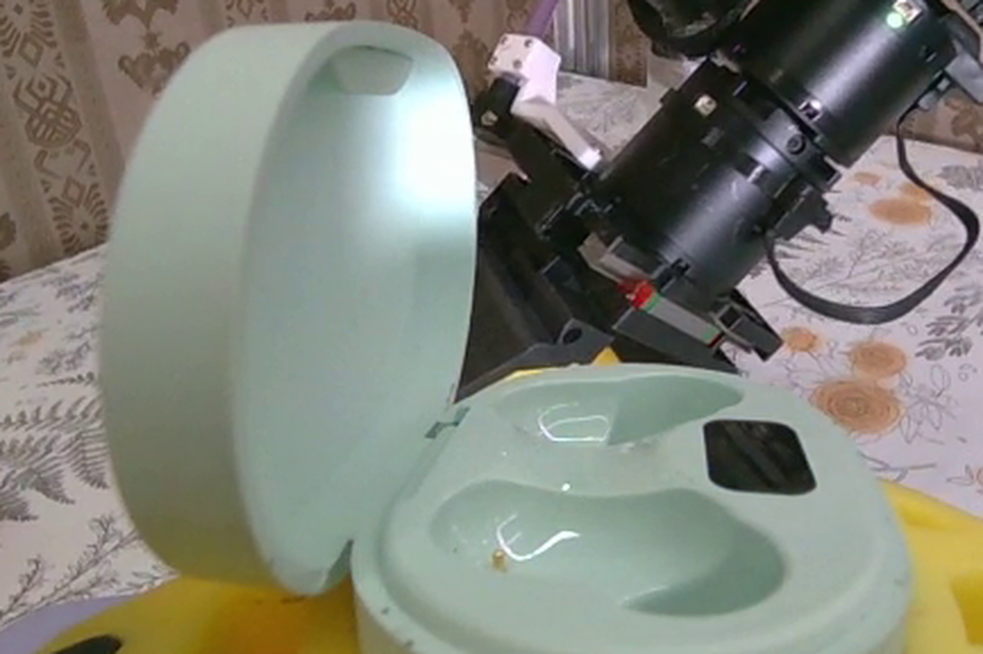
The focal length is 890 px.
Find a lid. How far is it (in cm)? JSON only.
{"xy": [289, 291], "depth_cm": 6.6}
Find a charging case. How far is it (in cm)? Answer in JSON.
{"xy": [598, 557], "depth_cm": 6.0}
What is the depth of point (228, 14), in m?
0.598
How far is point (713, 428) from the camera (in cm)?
7.6
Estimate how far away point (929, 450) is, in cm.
37.0
